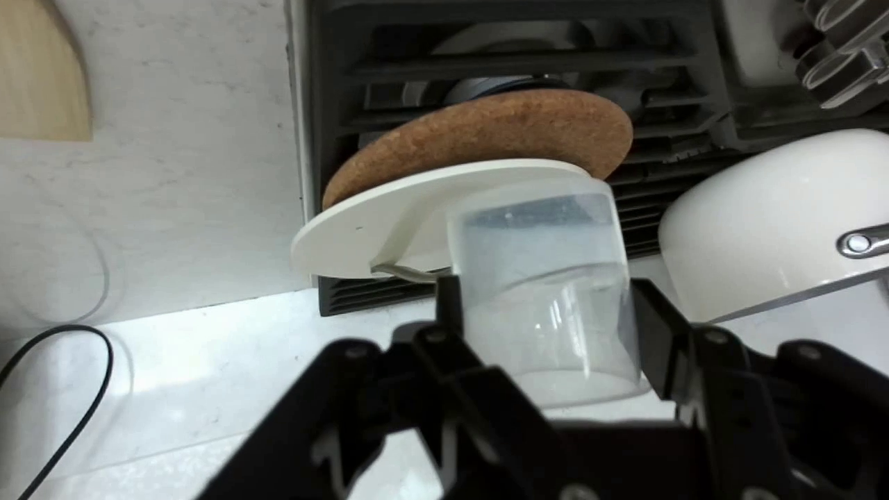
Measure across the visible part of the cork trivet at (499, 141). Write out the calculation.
Actual span ≈ 14.5 cm
Opposite edges: (351, 157), (631, 127)
Span in pixels = sqrt((631 - 351)^2 + (157 - 127)^2) = 282 px
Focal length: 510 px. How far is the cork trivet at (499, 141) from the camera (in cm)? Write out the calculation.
Distance from the camera = focal length * actual span / span in pixels = 510 * 14.5 / 282 = 26.2 cm
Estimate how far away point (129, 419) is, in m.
0.56
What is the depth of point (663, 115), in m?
0.30
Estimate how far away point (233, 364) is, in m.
0.60
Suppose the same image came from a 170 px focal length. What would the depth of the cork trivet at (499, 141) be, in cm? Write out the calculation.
Distance from the camera = focal length * actual span / span in pixels = 170 * 14.5 / 282 = 8.7 cm
